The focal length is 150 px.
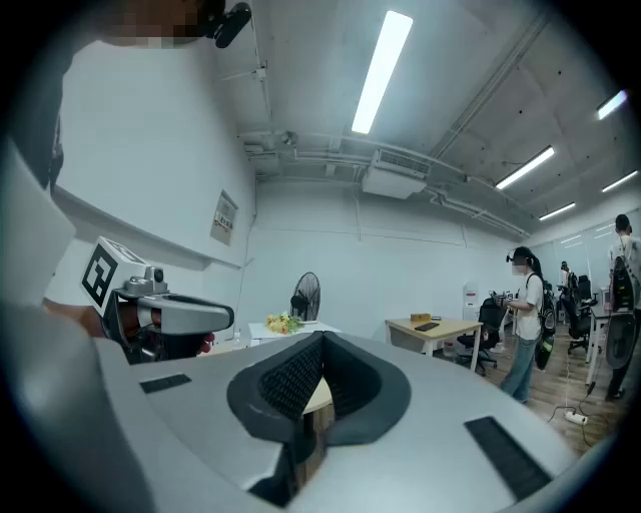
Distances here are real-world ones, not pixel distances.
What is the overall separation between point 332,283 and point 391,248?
1.19 metres

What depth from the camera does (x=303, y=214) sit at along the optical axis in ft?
8.13

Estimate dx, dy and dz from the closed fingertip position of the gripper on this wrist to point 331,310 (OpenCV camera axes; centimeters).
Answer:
(12.3, 75.2, 206.1)

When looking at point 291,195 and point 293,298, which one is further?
point 291,195

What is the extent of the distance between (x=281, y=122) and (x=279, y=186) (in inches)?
44.55

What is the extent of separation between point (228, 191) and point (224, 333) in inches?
68.69

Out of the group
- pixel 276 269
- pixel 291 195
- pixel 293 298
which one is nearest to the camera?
pixel 293 298

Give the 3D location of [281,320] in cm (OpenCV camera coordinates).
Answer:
(-20.9, 32.6, 72.0)

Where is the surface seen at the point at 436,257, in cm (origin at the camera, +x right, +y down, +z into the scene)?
(220.3, 2.3, 255.5)

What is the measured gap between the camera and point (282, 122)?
1546mm

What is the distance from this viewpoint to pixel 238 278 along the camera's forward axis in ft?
6.83

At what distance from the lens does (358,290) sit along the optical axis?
2275 mm

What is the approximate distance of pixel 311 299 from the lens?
2.00 m

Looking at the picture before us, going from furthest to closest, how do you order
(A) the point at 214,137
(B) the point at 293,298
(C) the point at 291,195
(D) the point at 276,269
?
(C) the point at 291,195, (D) the point at 276,269, (B) the point at 293,298, (A) the point at 214,137

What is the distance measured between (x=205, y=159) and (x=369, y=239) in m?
2.43

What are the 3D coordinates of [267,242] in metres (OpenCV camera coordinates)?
(-0.875, -0.204, 2.309)

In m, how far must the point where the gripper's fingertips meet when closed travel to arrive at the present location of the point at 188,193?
1.46

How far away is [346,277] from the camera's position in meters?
2.30

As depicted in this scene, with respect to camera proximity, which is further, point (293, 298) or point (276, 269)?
point (276, 269)

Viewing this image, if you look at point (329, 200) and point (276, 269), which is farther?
point (329, 200)

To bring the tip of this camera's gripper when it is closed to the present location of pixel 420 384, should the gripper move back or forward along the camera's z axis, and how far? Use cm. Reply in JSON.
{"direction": "back", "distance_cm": 6.3}

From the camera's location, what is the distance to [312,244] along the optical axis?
2.37 metres

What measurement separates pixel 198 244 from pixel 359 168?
2524mm

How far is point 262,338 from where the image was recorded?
58.0 cm

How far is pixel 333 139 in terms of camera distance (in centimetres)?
182.5

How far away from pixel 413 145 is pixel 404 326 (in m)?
2.82

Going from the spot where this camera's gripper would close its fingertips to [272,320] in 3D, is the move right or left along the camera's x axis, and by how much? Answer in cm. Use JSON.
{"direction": "left", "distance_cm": 26.0}
